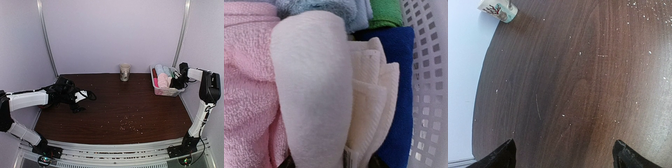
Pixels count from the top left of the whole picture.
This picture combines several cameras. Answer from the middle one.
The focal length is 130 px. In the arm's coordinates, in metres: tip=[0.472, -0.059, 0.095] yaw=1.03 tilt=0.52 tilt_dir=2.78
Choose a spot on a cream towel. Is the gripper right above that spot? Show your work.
Cream towel: pixel (313, 92)
Spot straight below the gripper: (332, 158)
Error right in the picture ≈ -0.003 m
Error up in the picture ≈ 0.048 m
Picture right, in the arm's axes = (cos(yaw), sin(yaw)) = (cos(1.03), sin(1.03)) = (0.515, 0.857)
Picture up, in the arm's axes = (-sin(yaw), cos(yaw)) = (-0.857, 0.515)
Move = error right × picture right + error up × picture up = -0.003 × (0.515, 0.857) + 0.048 × (-0.857, 0.515) = (-0.043, 0.022) m
New position = tip + move = (0.472, -0.059) + (-0.043, 0.022) = (0.429, -0.037) m
Length of the move = √((-0.043)² + 0.022²) = 0.048 m
Lined up (within 0.02 m)? 0.048 ≥ 0.02, so no
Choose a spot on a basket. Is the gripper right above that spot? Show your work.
Basket: pixel (427, 73)
Spot straight below the gripper: (332, 158)
Error right in the picture ≈ 0.082 m
Error up in the picture ≈ 0.065 m
Picture right, in the arm's axes = (cos(yaw), sin(yaw)) = (cos(1.03), sin(1.03)) = (0.515, 0.857)
Picture up, in the arm's axes = (-sin(yaw), cos(yaw)) = (-0.857, 0.515)
Move = error right × picture right + error up × picture up = 0.082 × (0.515, 0.857) + 0.065 × (-0.857, 0.515) = (-0.013, 0.104) m
New position = tip + move = (0.472, -0.059) + (-0.013, 0.104) = (0.459, 0.045) m
Length of the move = √((-0.013)² + 0.104²) = 0.105 m
Lined up (within 0.02 m)? 0.105 ≥ 0.02, so no
